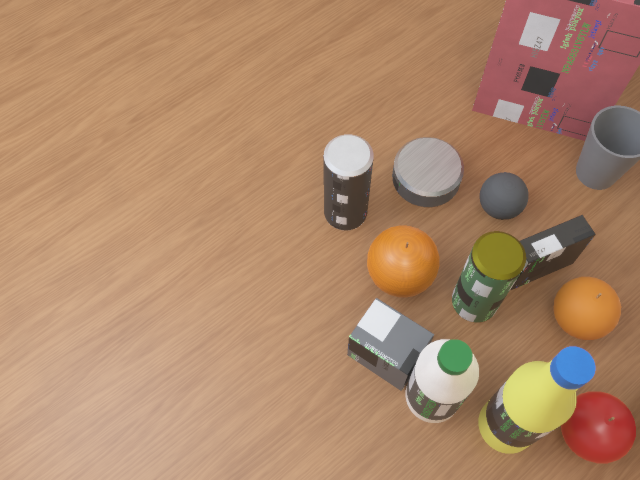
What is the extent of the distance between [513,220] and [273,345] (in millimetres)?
328

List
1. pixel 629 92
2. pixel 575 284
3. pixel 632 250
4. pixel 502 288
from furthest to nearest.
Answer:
pixel 629 92
pixel 632 250
pixel 575 284
pixel 502 288

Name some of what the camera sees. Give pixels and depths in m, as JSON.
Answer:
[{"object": "bottle", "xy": [441, 380], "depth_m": 0.647}, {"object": "can", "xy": [347, 181], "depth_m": 0.745}]

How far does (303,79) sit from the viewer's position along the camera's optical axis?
3.131 feet

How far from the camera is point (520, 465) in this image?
0.734 metres

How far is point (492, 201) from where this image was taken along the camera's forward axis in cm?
82.1

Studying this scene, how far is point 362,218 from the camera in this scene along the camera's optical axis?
0.839 meters

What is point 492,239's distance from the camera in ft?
2.293

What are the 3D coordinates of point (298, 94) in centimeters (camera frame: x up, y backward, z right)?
(19.5, -94.3, -2.9)

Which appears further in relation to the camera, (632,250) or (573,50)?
(632,250)

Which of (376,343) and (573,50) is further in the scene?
(573,50)

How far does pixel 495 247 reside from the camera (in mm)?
695

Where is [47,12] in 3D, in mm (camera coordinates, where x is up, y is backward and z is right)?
(326, -1010, -391)

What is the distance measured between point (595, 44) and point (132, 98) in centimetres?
57.8

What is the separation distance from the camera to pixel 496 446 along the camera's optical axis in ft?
2.390

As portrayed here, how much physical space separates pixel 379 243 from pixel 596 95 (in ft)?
1.043

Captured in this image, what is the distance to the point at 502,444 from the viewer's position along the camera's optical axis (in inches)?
28.00

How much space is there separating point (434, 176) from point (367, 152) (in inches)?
5.31
